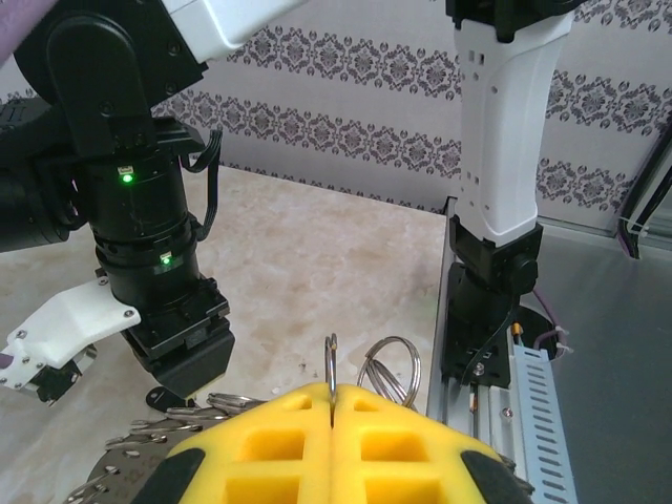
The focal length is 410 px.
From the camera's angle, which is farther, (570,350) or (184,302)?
(570,350)

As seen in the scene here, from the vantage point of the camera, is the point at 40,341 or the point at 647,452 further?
the point at 647,452

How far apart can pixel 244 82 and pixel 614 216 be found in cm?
68.6

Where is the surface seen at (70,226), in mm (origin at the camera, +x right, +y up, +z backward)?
(-140, 16, -222)

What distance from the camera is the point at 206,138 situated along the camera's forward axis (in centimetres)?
83.5

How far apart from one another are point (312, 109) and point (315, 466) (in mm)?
740

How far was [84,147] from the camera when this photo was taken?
0.185 meters

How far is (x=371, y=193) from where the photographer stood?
796 mm

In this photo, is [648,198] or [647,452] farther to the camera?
[648,198]

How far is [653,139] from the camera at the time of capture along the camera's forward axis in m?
0.614

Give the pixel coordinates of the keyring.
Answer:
[155,438]

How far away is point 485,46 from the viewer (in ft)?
0.924

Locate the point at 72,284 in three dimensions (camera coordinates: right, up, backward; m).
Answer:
(-0.303, -0.034, -0.485)

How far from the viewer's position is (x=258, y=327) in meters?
0.461

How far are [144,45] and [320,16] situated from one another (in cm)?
55.9

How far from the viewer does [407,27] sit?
0.624 meters

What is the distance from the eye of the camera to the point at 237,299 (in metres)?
0.493

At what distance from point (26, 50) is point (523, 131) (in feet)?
1.025
